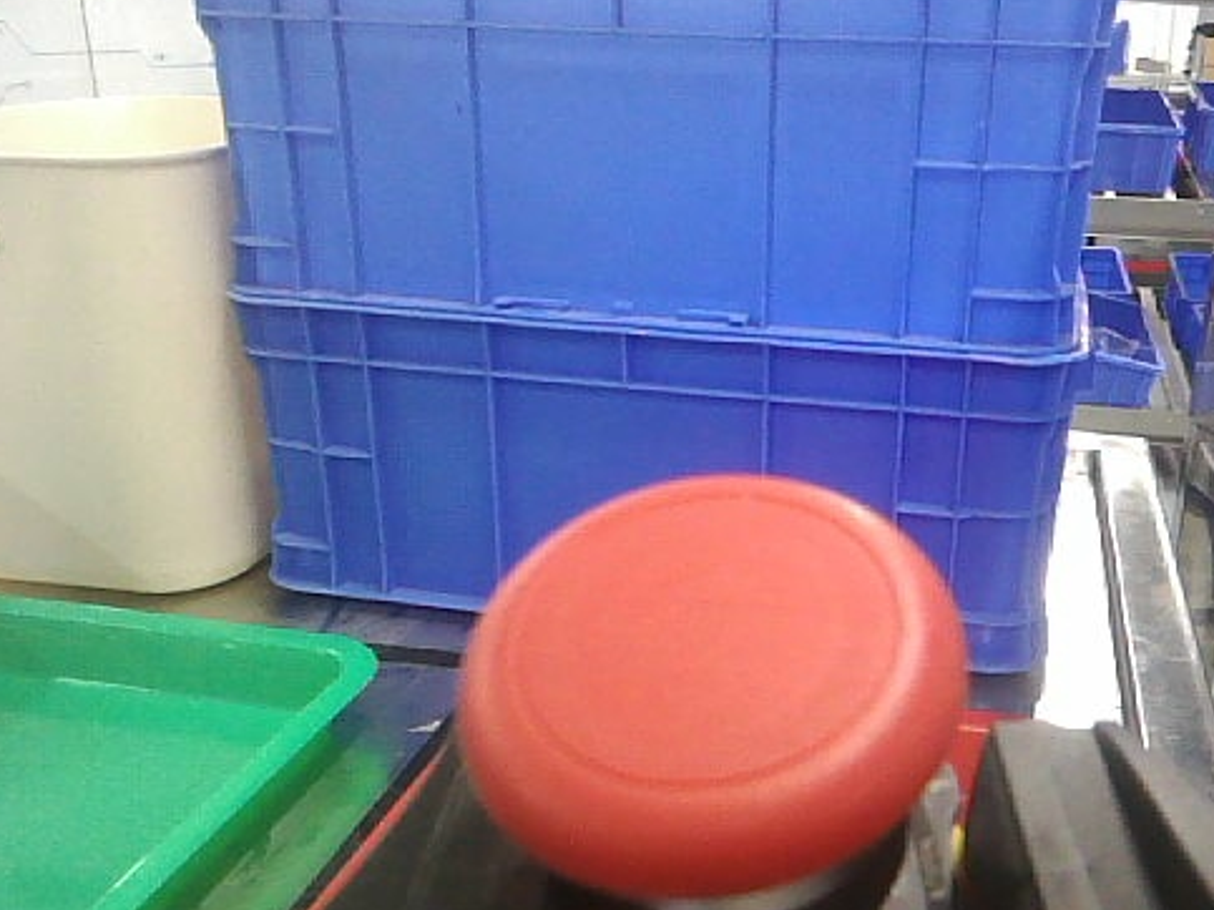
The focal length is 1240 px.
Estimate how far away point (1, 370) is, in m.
0.615
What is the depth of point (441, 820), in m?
0.094
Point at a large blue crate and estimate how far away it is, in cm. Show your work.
Position in the image: (803, 147)
Edge pixels: (229, 132), (1091, 159)
Apparent size = sqrt((1091 - 229)^2 + (159 - 132)^2) = 862 px
Actual size ≈ 39.5 cm
Depth = focal length * actual size / apparent size = 1240 * 39.5 / 862 = 56.8 cm
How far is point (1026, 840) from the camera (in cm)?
9.4
